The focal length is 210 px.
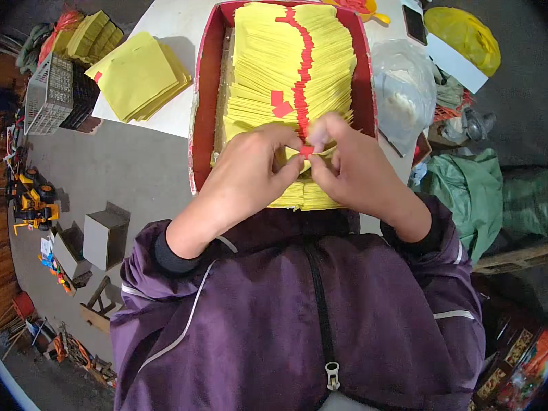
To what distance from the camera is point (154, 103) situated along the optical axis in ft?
1.056

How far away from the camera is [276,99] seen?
25.1cm

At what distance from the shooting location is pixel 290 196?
0.269 metres

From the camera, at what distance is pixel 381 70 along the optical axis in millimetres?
365

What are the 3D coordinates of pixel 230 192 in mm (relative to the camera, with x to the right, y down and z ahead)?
(-39, -12, 187)

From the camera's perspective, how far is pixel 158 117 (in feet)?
1.206

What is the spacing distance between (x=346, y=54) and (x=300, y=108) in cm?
12.7

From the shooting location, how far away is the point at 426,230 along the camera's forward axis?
0.694 ft

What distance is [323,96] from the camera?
0.253 metres

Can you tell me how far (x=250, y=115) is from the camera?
0.255 metres

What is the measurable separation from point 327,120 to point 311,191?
100 millimetres

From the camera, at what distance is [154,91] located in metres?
0.292

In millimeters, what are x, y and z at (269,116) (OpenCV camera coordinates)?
(-6, -115, 256)

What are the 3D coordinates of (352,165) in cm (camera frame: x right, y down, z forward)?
(7.8, -4.0, 19.8)
